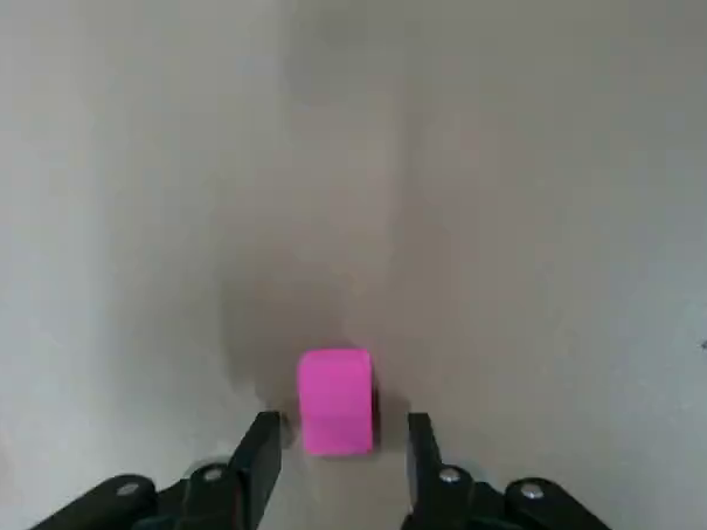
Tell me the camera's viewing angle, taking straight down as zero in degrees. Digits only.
9

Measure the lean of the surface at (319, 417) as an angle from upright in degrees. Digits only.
89

